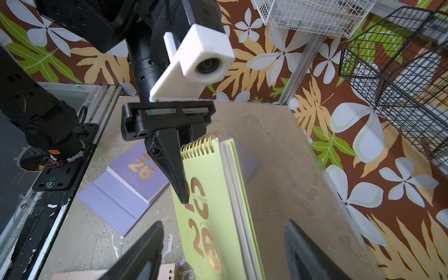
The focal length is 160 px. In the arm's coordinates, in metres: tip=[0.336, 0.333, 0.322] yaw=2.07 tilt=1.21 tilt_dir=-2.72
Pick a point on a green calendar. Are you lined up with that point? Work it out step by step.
Green calendar: at (212, 218)
Where the gripper would land, going straight down: (206, 254)
Error right in the image ≈ -0.003 m
Error up in the image ≈ 0.015 m
Image right, in the arm's axes = (cos(yaw), sin(yaw)) = (cos(2.07), sin(2.07)) = (-0.479, 0.878)
Image up, in the arm's axes = (-sin(yaw), cos(yaw)) = (-0.878, -0.479)
Move = error right * image right + error up * image up = -0.003 * (-0.479, 0.878) + 0.015 * (-0.878, -0.479) = (-0.012, -0.010) m
Target = tip + move = (0.336, 0.333) + (-0.012, -0.010) = (0.324, 0.323) m
Length of the move = sqrt((-0.012)^2 + (-0.010)^2) = 0.016 m
Lined up (within 0.02 m)? 0.016 < 0.02, so yes
